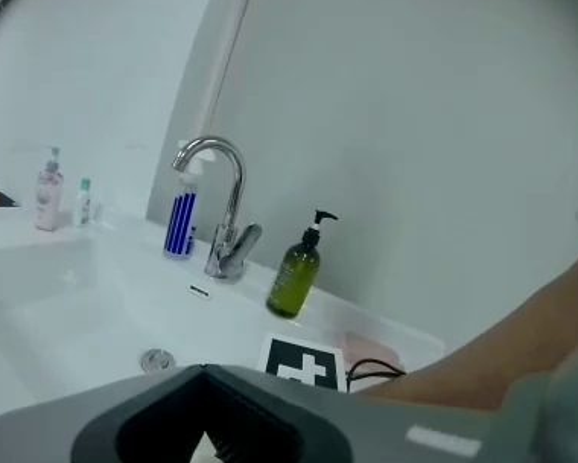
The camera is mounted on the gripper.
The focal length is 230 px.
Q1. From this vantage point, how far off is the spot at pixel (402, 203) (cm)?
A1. The depth is 64.5 cm.

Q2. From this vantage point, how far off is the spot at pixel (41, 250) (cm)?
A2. The depth is 26.8 cm.

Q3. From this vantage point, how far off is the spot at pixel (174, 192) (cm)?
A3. The depth is 62.7 cm.

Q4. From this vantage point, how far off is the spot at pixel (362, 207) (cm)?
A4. The depth is 65.5 cm.

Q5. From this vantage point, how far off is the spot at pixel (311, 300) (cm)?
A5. The depth is 47.5 cm.

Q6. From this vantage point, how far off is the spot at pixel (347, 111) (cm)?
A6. The depth is 64.4 cm.

